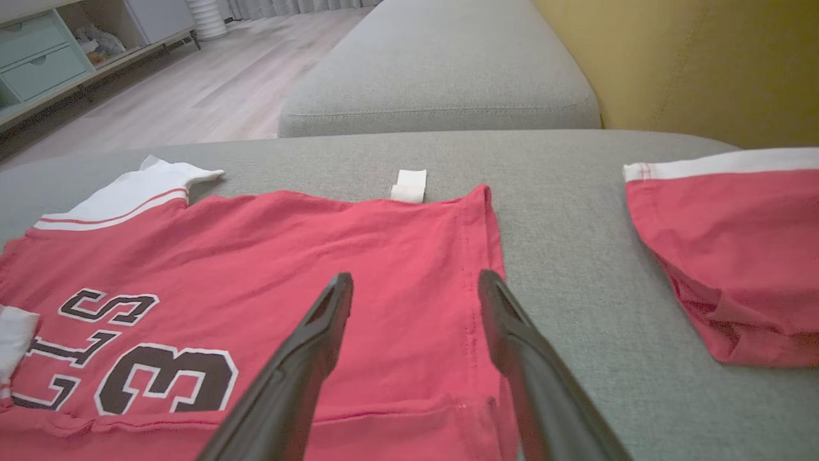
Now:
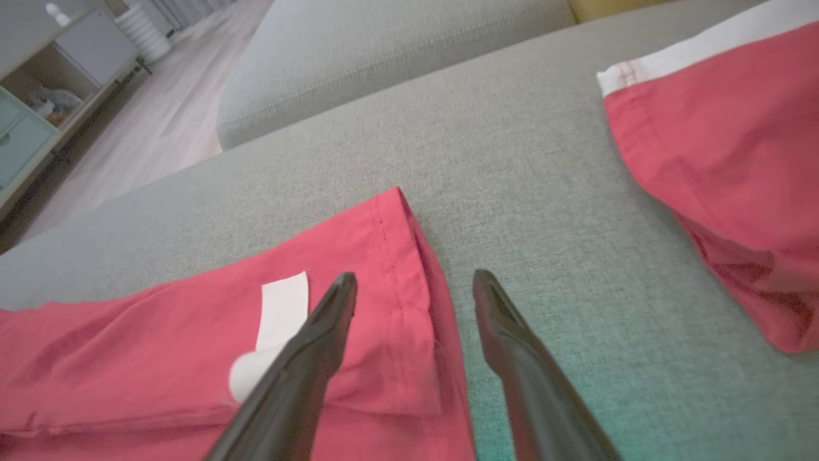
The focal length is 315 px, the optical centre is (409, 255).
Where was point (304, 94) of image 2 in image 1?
[371, 113]
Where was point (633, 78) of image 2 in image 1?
[648, 175]
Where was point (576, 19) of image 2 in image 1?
[602, 125]
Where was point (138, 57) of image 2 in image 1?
[192, 31]
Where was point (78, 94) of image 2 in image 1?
[124, 43]
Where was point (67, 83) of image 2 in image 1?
[118, 31]
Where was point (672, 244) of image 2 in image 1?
[657, 284]
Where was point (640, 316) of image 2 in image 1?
[630, 322]
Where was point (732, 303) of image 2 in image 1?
[691, 327]
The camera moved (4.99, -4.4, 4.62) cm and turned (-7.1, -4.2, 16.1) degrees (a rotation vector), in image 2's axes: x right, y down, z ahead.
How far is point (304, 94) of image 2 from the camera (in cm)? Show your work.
In image 1: (371, 113)
Lens distortion: small
With the camera's turn undone = (371, 113) rotated by (7.1, 4.2, -16.1) degrees = (347, 80)
Shift in x = 347 − 304 = 43 px
Pixels from centre = 347 − 409 = -62 px
Depth = (focal length × move right − pixels from centre × move ahead) / shift = (315 × 4.99 − (-62) × 4.62) / 43 = (1571.85 − (-286.44)) / 43 = 1858.29 / 43 = 43.2 cm
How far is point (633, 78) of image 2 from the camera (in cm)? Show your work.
In image 1: (648, 175)
Lens distortion: small
With the camera's turn undone = (648, 175) rotated by (7.1, 4.2, -16.1) degrees = (659, 50)
Shift in y = 50 − 78 = -28 px
Pixels from centre = 50 − 255 = -205 px
Depth = (focal length × move down − pixels from centre × move ahead) / shift = (315 × (-4.4) − (-205) × 4.62) / (-28) = (-1386 − (-947.1)) / (-28) = -438.9 / (-28) = 15.7 cm
